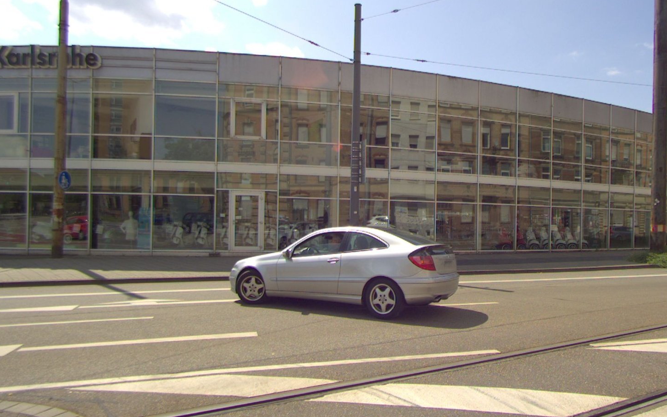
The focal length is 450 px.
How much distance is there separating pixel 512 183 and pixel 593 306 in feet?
42.2

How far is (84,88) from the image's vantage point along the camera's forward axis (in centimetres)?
1823

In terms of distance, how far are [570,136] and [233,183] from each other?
792 inches

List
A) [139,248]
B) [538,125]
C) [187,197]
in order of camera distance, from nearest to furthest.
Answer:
[139,248], [538,125], [187,197]

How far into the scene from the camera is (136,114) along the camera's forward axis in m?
17.5

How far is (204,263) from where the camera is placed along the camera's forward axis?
1309cm

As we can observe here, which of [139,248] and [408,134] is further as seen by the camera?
[408,134]

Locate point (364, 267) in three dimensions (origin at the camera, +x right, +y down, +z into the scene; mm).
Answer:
(488, 878, 6971)

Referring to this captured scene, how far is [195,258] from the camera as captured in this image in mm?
14245

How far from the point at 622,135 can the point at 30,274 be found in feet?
82.1

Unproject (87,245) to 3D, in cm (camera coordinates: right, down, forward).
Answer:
(-863, 125, 1664)

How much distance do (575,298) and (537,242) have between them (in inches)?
519

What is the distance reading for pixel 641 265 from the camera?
556 inches

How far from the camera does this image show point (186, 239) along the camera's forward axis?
721 inches

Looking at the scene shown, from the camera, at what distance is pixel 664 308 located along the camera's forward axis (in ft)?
23.3

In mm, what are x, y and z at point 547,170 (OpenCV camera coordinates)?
(9775, -1673, 20009)

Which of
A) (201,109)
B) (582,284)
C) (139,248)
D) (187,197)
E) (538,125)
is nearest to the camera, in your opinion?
(582,284)

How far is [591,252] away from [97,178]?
1964 cm

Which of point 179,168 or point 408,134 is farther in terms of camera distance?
point 408,134

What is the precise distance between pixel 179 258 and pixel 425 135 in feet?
52.8

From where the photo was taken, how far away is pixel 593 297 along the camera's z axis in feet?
25.8

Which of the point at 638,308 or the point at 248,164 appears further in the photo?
the point at 248,164

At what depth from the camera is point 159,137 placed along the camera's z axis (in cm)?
1665
